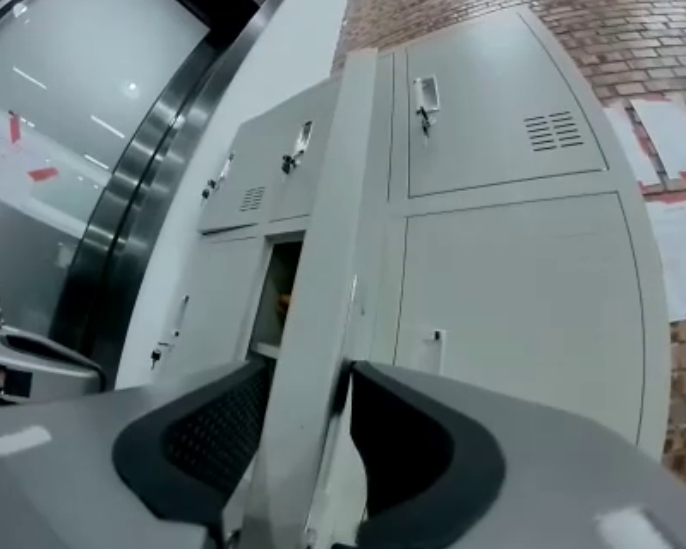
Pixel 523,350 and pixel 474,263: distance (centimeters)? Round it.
They're about 11 centimeters apart.
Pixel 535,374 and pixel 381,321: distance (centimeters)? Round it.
They're about 18 centimeters apart.
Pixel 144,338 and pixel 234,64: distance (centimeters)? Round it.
They're about 105 centimeters apart.
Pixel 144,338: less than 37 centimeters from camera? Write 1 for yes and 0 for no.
0
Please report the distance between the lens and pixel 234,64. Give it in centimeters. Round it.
Maybe 78 centimeters.
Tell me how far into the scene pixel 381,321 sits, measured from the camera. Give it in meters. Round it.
Around 0.33 meters.
